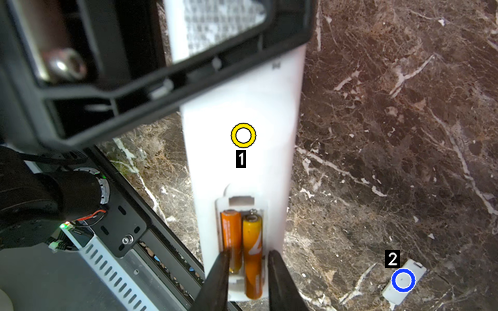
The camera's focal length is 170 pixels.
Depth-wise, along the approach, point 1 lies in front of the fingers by 0.6 cm.
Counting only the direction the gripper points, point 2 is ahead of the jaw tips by 7.3 cm.
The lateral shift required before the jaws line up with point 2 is 20.7 cm right.
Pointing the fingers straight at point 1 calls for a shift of 0.0 cm left and 6.4 cm up.
